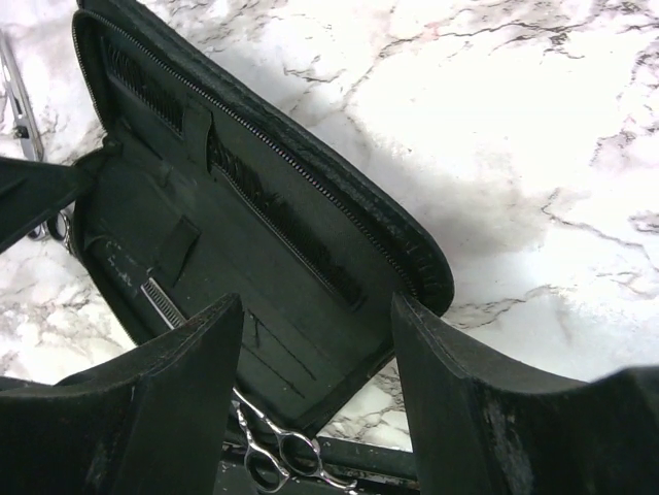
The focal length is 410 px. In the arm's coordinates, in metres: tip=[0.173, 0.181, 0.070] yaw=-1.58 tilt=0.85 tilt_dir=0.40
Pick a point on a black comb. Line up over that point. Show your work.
Black comb: pixel (273, 208)
Where the gripper would land: (355, 283)
Error right in the image ≈ -0.041 m
Error up in the image ≈ 0.035 m
Image right, in the arm's axes = (cos(yaw), sin(yaw)) = (cos(-1.58), sin(-1.58)) = (-0.009, -1.000)
Image up, in the arm's axes = (-sin(yaw), cos(yaw)) = (1.000, -0.009)
Move = error right * image right + error up * image up = -0.041 * (-0.009, -1.000) + 0.035 * (1.000, -0.009) = (0.035, 0.041) m
Goal = tip + move = (0.173, 0.181) + (0.035, 0.041) = (0.208, 0.222) m
Length of the move = sqrt(0.035^2 + 0.041^2) = 0.054 m
Already lined up (within 0.02 m)? 0.054 >= 0.02, so no
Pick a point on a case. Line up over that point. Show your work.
Case: pixel (209, 198)
Where the gripper would land: (355, 283)
Error right in the image ≈ -0.084 m
Error up in the image ≈ 0.040 m
Image right, in the arm's axes = (cos(yaw), sin(yaw)) = (cos(-1.58), sin(-1.58)) = (-0.009, -1.000)
Image up, in the arm's axes = (-sin(yaw), cos(yaw)) = (1.000, -0.009)
Move = error right * image right + error up * image up = -0.084 * (-0.009, -1.000) + 0.040 * (1.000, -0.009) = (0.041, 0.084) m
Goal = tip + move = (0.173, 0.181) + (0.041, 0.084) = (0.214, 0.265) m
Length of the move = sqrt(0.041^2 + 0.084^2) = 0.093 m
Already lined up (within 0.02 m)? 0.093 >= 0.02, so no
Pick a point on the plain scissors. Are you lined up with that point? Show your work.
Plain scissors: pixel (286, 468)
Where the gripper would land: (355, 283)
Error right in the image ≈ -0.053 m
Error up in the image ≈ -0.119 m
Image right, in the arm's axes = (cos(yaw), sin(yaw)) = (cos(-1.58), sin(-1.58)) = (-0.009, -1.000)
Image up, in the arm's axes = (-sin(yaw), cos(yaw)) = (1.000, -0.009)
Move = error right * image right + error up * image up = -0.053 * (-0.009, -1.000) + (-0.119) * (1.000, -0.009) = (-0.119, 0.054) m
Goal = tip + move = (0.173, 0.181) + (-0.119, 0.054) = (0.054, 0.235) m
Length of the move = sqrt((-0.119)^2 + 0.054^2) = 0.131 m
Lined up (within 0.02 m)? 0.131 >= 0.02, so no
